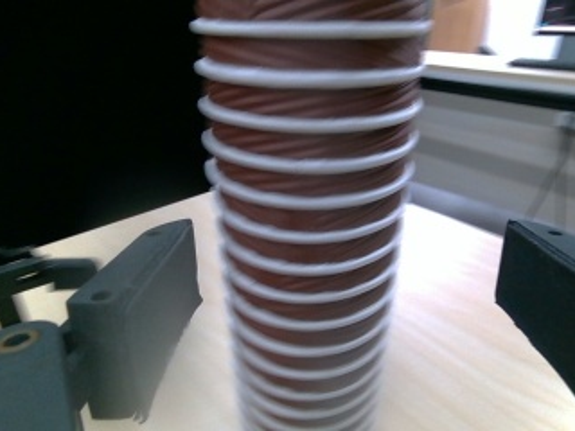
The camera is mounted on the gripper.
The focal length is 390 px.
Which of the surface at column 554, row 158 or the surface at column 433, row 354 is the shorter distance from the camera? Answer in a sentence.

Depth-wise, of the surface at column 554, row 158 and the surface at column 433, row 354, the nearer is the surface at column 433, row 354.

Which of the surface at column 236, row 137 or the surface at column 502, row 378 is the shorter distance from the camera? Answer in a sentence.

Depth-wise, of the surface at column 236, row 137 and the surface at column 502, row 378, the nearer is the surface at column 236, row 137.

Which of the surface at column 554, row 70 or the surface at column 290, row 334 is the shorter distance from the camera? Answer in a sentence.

Depth-wise, of the surface at column 554, row 70 and the surface at column 290, row 334, the nearer is the surface at column 290, row 334.

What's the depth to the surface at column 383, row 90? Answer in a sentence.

The camera sees the surface at column 383, row 90 at a depth of 12.8 cm.

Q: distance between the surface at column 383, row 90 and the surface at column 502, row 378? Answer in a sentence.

In the real scene, the surface at column 383, row 90 and the surface at column 502, row 378 are separated by 28.4 cm, point to point.

